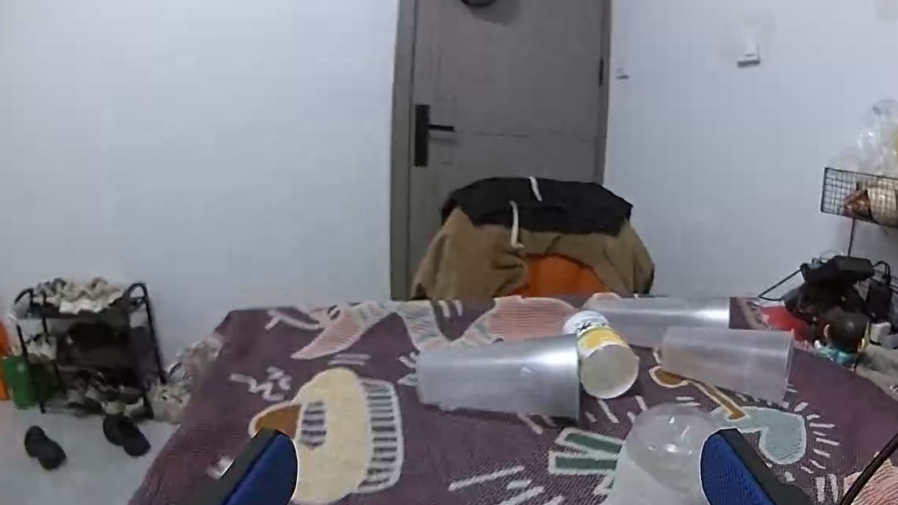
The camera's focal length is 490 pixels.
Question: Looking at the cup seen at (520,376), how wide is it?
Answer: 0.07 meters.

Question: What's the depth of the cup seen at (520,376) in this frame?
Answer: 0.43 meters.

